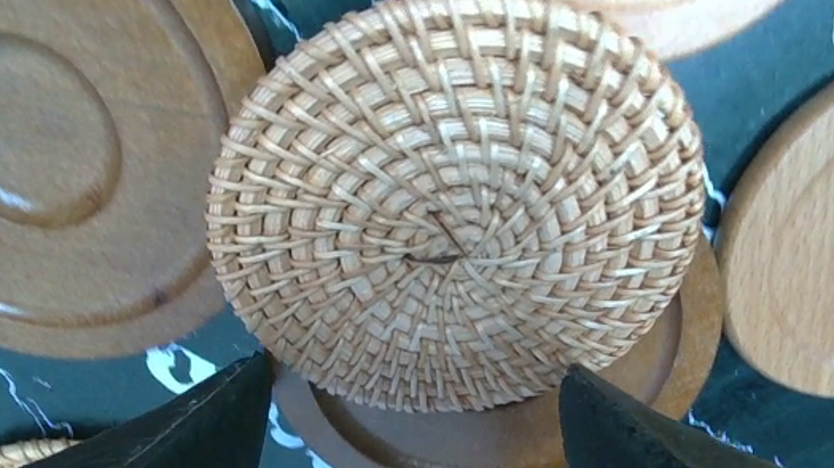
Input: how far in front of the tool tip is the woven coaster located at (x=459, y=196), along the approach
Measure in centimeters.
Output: Approximately 0.8 cm.
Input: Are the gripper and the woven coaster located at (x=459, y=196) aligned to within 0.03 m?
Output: No
